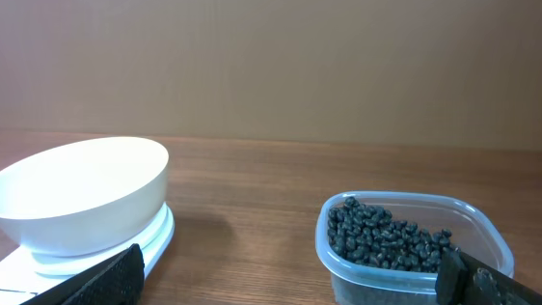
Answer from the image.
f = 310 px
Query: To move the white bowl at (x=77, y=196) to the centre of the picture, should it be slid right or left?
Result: Right.
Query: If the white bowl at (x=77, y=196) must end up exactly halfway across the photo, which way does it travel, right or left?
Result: Right.
